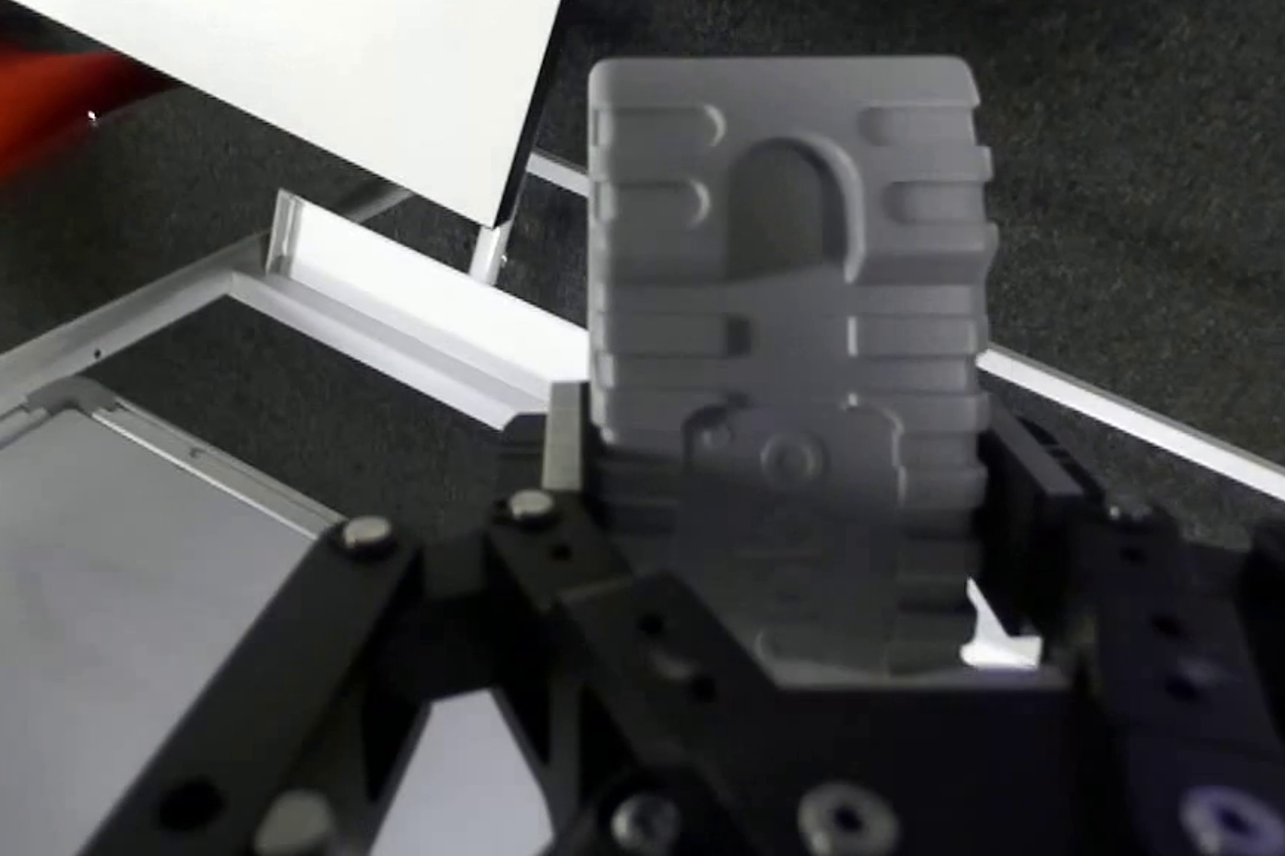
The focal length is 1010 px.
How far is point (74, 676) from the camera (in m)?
0.455
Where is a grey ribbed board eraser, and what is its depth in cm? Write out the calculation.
Location: (793, 170)
Endpoints: (793, 59), (793, 654)
Span in pixels = 654 − 59 = 595 px
Physical span ≈ 8.4 cm
Depth = focal length × physical span / span in pixels = 1010 × 8.4 / 595 = 14.3 cm
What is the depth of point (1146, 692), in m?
0.085
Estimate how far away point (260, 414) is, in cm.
189.7
